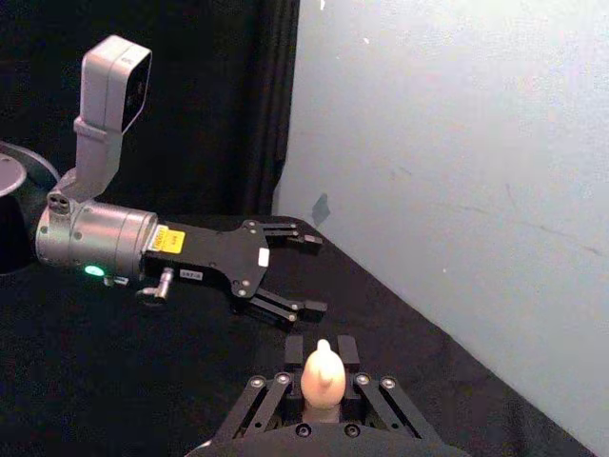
At what distance from the camera does the spot at pixel (30,71) appear?
702 mm.
The spot at pixel (302,79) and the spot at pixel (606,237): distance?
670 mm.
Estimate the distance between the camera and the spot at pixel (603,329).
347 mm.
I'd like to know how much farther the spot at pixel (302,79) is than the spot at pixel (120,403) from where the camera is.
531 mm.
Estimate how far from the lens the spot at pixel (350,378) is.
140 mm.
how far away is the spot at pixel (350,378) from the spot at pixel (353,194)
563 mm.
Please determine how far apart the spot at pixel (120,403) and the spot at pixel (603,329) are.
439 mm.
Identify whichever of the spot at pixel (353,194) and the spot at pixel (606,237) lies farther from the camera.
The spot at pixel (353,194).
